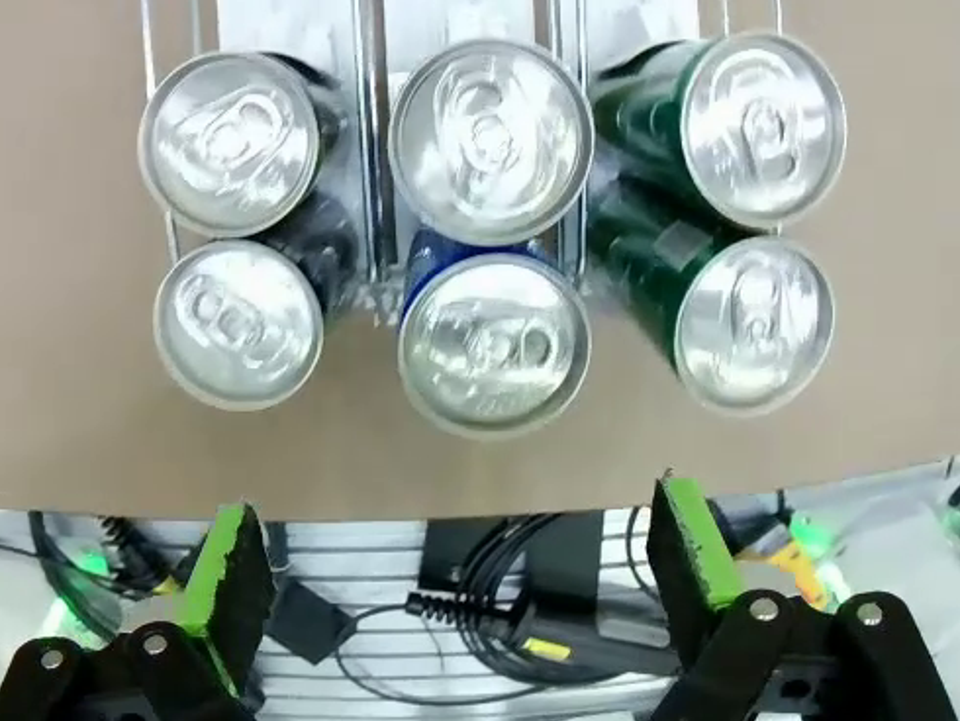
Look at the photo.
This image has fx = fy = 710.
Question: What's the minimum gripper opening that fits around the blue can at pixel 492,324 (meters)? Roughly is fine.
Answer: ~0.05 m

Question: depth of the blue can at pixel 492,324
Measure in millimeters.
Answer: ~188 mm

